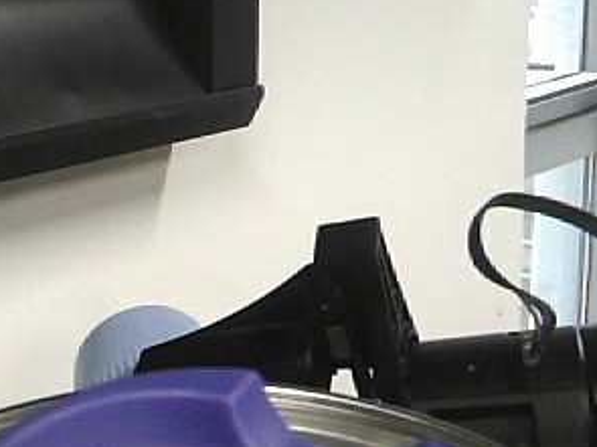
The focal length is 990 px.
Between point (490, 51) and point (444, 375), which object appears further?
point (490, 51)

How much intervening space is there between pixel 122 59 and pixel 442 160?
36.1cm

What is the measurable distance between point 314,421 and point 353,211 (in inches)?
22.84

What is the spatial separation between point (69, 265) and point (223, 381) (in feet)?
1.565

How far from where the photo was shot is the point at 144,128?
500mm

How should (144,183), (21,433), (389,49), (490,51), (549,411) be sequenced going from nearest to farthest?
(21,433) < (549,411) < (144,183) < (389,49) < (490,51)

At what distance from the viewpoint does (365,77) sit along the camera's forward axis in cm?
71.5

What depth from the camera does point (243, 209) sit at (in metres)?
0.654

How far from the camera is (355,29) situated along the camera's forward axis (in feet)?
2.278

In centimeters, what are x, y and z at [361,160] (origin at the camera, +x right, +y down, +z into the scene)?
(4.5, -4.6, 73.2)

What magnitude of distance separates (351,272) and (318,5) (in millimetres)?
400

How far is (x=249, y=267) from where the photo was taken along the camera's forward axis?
66.8 cm

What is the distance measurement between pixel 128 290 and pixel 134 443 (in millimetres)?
508

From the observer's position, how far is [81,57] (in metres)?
0.494

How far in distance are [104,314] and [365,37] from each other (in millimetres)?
273

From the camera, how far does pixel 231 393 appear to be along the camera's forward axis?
96 millimetres

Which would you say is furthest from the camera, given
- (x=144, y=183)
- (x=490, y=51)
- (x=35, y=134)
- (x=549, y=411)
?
(x=490, y=51)

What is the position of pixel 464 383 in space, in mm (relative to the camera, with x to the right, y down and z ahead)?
(51, 49, 313)

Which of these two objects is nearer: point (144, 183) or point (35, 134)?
point (35, 134)

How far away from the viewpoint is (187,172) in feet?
2.007

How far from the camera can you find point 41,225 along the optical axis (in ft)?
1.772

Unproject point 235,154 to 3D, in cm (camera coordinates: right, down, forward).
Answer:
(-4.0, -4.4, 63.9)
